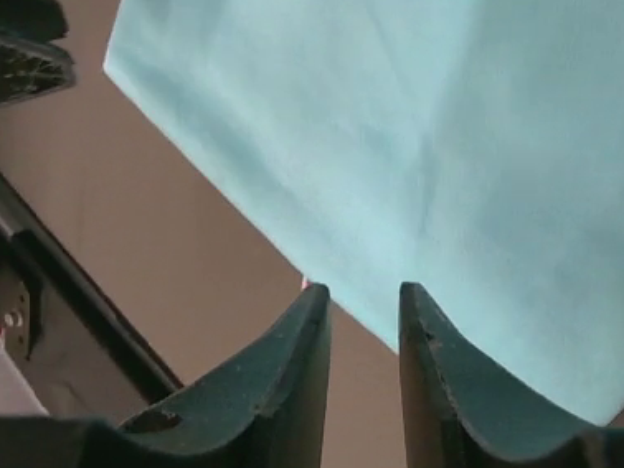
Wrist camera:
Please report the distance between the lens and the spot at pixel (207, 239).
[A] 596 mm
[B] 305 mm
B
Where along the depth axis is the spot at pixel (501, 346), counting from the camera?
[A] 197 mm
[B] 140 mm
A
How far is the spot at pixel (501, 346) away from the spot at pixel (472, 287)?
20 mm
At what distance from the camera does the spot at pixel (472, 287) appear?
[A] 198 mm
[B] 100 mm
A
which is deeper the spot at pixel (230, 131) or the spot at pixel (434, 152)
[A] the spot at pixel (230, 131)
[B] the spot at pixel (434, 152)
A
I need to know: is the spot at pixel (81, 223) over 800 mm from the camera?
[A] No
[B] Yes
A
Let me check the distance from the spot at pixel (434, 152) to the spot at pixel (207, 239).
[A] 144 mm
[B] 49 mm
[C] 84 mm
A
